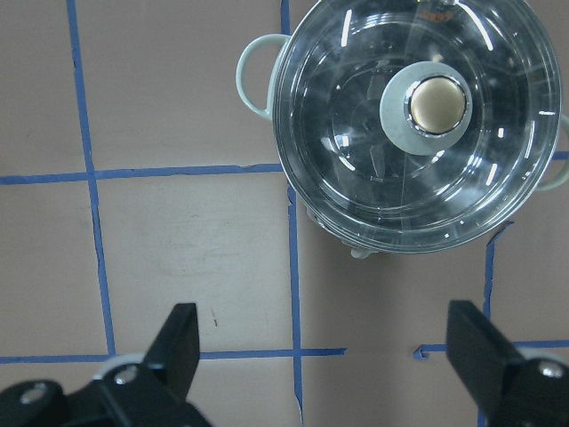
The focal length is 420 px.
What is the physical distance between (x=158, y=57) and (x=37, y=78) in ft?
0.470

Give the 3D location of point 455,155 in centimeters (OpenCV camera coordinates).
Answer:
(15.7, -5.4, 39.8)

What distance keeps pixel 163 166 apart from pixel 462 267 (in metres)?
0.383

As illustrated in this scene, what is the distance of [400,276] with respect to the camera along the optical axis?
0.514 m

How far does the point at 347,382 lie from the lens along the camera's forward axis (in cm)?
54.0

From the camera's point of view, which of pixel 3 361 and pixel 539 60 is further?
pixel 3 361

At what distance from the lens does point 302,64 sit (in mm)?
353

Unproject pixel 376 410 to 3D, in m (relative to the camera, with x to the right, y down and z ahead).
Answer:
(0.112, 0.261, 0.547)

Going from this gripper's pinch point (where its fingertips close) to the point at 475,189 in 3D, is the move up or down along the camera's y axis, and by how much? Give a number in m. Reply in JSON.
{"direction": "up", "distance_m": 0.060}

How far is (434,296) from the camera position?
1.702ft

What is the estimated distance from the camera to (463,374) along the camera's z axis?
0.431ft

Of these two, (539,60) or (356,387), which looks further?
(356,387)

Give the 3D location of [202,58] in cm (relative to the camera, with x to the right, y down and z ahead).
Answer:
(-10.2, -17.5, 47.2)

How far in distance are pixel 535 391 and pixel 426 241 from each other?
279 millimetres

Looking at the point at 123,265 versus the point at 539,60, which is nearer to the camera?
the point at 539,60

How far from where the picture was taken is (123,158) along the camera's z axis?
1.616 ft

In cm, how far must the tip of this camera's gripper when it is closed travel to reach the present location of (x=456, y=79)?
20.9

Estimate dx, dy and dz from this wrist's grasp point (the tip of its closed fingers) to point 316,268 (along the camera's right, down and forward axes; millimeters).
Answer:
(19, 31, 354)

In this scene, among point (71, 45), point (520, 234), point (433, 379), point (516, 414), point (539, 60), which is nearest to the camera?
point (516, 414)

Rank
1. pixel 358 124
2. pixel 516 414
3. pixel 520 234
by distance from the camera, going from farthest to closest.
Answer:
1. pixel 520 234
2. pixel 358 124
3. pixel 516 414

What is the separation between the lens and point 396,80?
1.014 ft

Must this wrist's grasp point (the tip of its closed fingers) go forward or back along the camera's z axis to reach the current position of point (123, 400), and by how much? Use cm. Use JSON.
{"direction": "back", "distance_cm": 6.9}

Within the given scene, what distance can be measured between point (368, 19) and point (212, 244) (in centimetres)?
30.3

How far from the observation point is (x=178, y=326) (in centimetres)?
12.5

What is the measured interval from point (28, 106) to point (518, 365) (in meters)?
0.548

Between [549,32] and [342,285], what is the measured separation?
373 mm

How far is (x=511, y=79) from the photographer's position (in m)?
0.356
